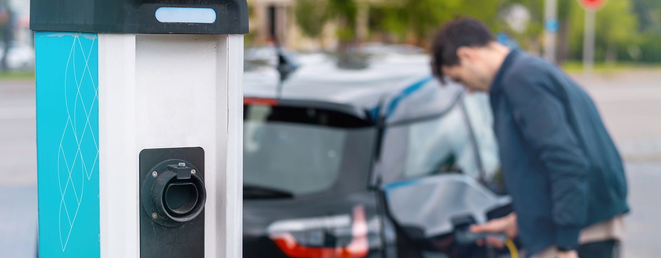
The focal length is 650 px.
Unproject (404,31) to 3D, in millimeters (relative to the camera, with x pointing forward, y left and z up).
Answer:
(21813, -2488, 3292)

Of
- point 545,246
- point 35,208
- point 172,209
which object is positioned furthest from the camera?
point 35,208

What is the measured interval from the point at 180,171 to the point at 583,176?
161 centimetres

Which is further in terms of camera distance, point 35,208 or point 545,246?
point 35,208

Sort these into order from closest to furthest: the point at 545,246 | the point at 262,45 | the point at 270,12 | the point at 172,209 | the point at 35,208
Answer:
the point at 172,209 < the point at 545,246 < the point at 35,208 < the point at 262,45 < the point at 270,12

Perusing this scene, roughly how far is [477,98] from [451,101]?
396 millimetres

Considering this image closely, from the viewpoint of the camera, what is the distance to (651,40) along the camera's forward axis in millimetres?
48901

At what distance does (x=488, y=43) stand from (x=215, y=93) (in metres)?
1.82

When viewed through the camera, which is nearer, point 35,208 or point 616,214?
point 616,214

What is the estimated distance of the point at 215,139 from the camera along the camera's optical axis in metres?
1.25

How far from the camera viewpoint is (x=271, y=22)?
49.9 metres

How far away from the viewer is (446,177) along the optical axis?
8.82 ft

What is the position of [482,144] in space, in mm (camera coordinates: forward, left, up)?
(3127, -732, -73)

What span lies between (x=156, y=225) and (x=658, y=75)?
109 feet

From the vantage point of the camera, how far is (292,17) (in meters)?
45.7

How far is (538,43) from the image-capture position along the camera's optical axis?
4640cm

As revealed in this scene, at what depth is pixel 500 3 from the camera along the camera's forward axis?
35905mm

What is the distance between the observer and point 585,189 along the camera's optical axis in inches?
90.1

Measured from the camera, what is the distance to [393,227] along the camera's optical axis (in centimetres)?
234

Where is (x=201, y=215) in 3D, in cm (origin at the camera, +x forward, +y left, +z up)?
(125, 25, -17)

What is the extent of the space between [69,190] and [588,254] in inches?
82.3

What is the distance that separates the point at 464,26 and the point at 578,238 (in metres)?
1.02

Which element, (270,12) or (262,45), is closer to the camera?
(262,45)
